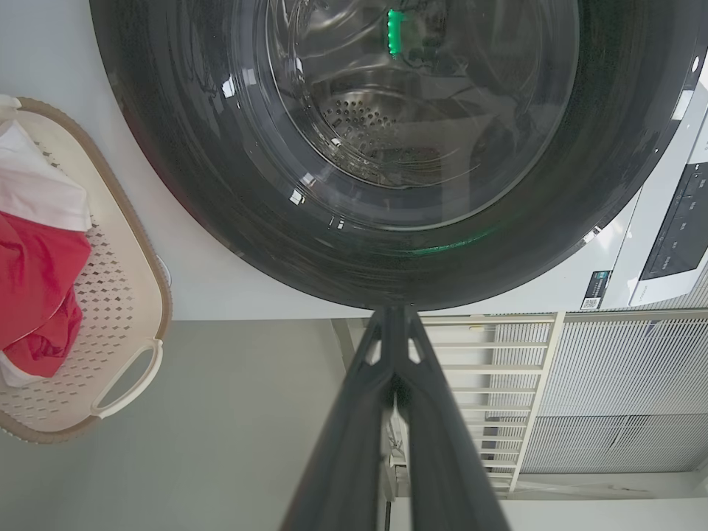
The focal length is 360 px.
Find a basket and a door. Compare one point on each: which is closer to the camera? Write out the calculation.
Basket: at (136, 243), depth ≈ 42.6 cm
Door: at (217, 184), depth ≈ 34.8 cm
Compare the depths: 34.8 < 42.6
Answer: door
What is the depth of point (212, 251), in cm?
44.8
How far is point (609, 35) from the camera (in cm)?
27.1
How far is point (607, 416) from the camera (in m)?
2.053
